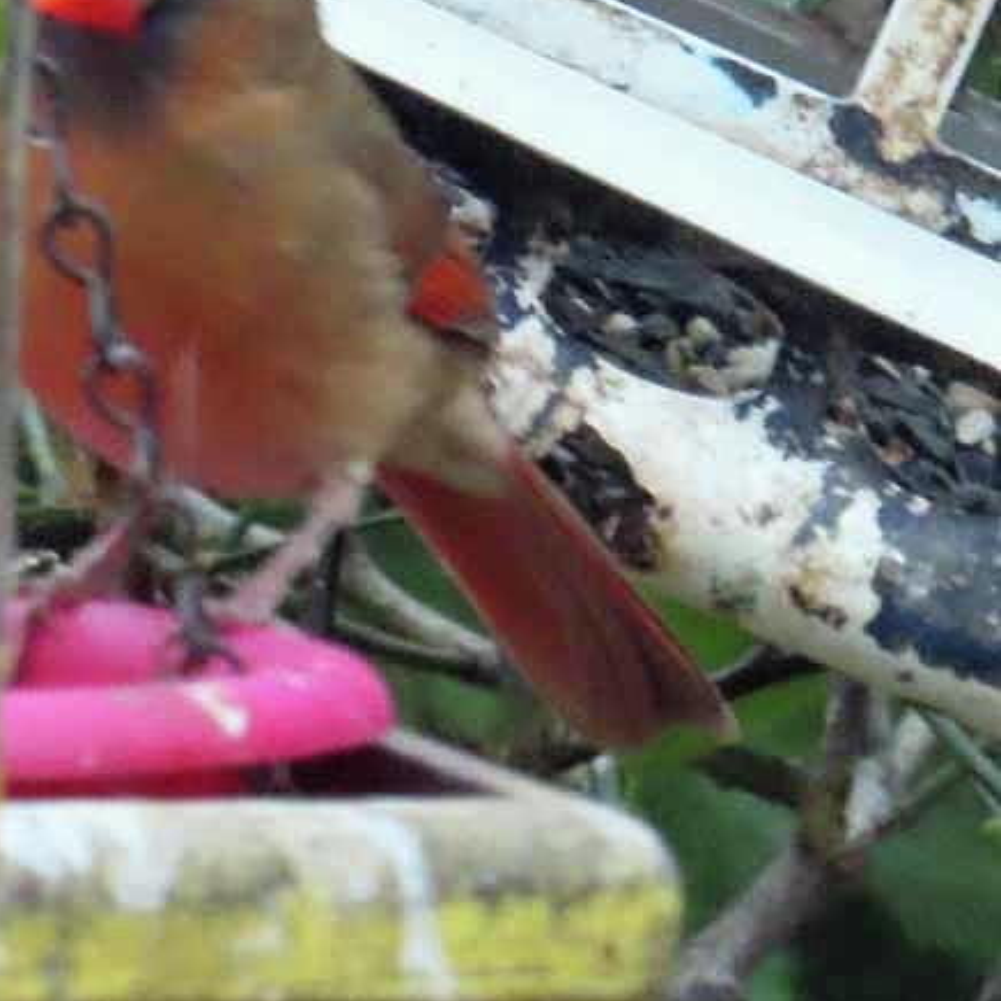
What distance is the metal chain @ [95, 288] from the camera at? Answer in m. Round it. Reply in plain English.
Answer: Along the camera's viewing axis, the metal chain @ [95, 288] is 1.2 meters out.
